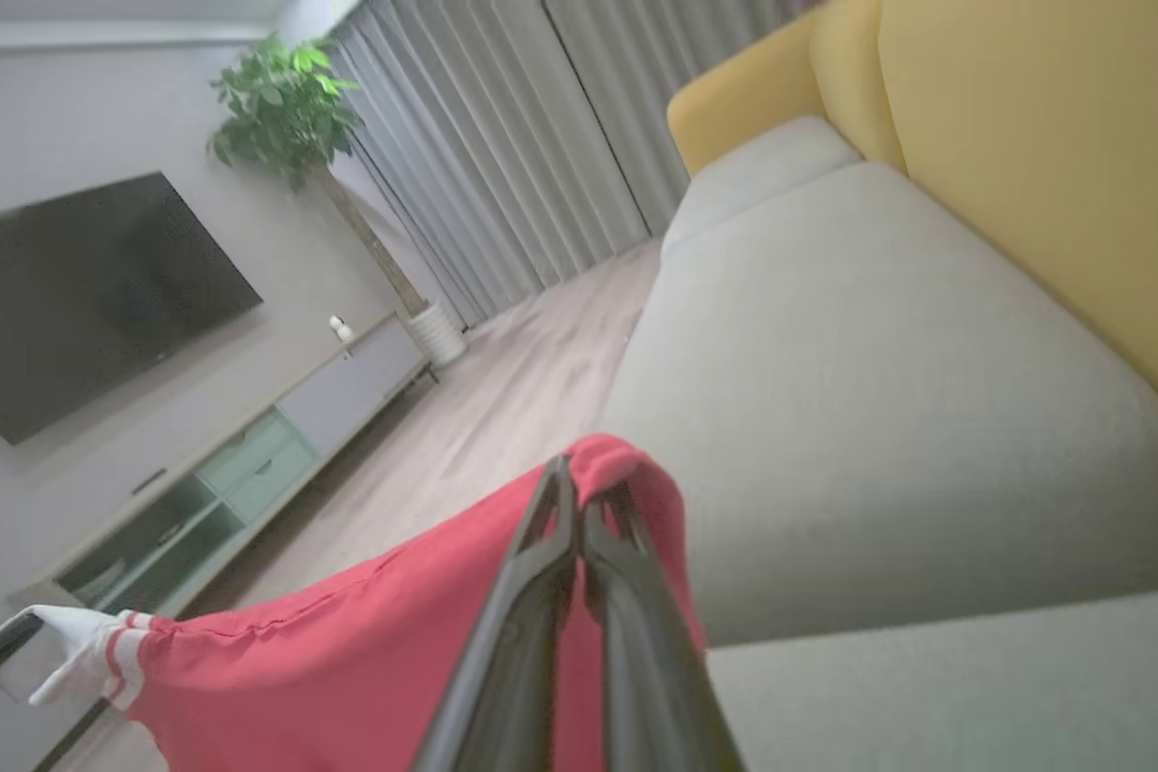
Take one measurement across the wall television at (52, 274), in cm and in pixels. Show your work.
Actual span ≈ 73.1 cm
Opposite edges: (14, 209), (117, 385)
Span in pixels = √((117 − 14)² + (385 − 209)²) = 204 px
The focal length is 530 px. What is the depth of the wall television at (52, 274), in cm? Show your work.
Distance = focal length × actual span / span in pixels = 530 × 73.1 / 204 = 189.9 cm
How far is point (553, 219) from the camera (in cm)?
366.3
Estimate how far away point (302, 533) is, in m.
2.271
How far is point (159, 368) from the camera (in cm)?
222.4
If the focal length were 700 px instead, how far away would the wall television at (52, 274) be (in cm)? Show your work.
Distance = focal length × actual span / span in pixels = 700 × 73.1 / 204 = 250.8 cm
